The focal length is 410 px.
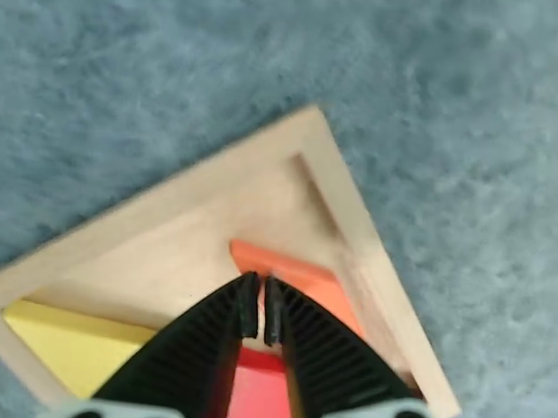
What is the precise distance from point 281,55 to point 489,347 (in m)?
0.123

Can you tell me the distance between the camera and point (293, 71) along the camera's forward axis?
113 millimetres

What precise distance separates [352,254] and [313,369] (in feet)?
0.137

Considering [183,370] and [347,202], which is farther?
[347,202]

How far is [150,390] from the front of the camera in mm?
80

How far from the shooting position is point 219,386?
0.285 ft

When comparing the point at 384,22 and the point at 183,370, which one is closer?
the point at 183,370

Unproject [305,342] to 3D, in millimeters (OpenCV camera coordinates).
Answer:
(6, 32, 97)

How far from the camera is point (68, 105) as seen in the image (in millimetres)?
113

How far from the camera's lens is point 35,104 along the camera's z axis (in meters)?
0.113

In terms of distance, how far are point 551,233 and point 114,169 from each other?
0.455ft

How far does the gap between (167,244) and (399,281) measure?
0.076 m

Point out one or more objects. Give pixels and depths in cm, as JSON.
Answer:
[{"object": "yellow triangle", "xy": [71, 346], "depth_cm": 12.5}]

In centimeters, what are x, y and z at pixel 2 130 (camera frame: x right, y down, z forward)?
(-7.6, -2.2, 11.4)

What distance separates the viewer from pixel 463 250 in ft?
0.433

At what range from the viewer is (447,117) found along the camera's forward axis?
11.8 centimetres

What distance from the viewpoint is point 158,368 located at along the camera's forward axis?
8.5 centimetres

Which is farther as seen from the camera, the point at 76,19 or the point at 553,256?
the point at 553,256
